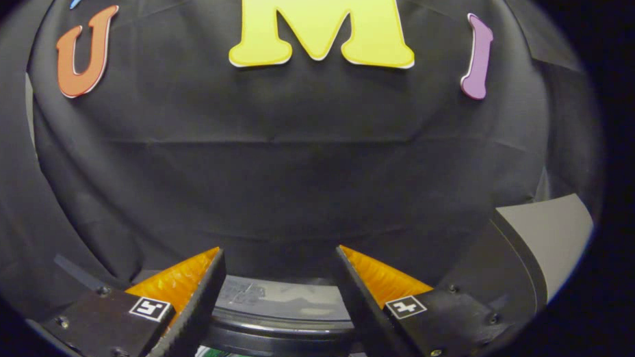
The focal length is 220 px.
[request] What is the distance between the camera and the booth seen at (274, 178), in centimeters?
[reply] 48.4 centimeters
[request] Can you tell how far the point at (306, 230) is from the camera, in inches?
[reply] 22.4 inches
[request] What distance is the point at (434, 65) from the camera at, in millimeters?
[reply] 374 millimeters
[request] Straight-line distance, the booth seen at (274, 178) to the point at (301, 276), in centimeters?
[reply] 42.8 centimeters
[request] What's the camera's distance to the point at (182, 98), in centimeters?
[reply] 37.0 centimeters
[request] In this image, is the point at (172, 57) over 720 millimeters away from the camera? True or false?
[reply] false
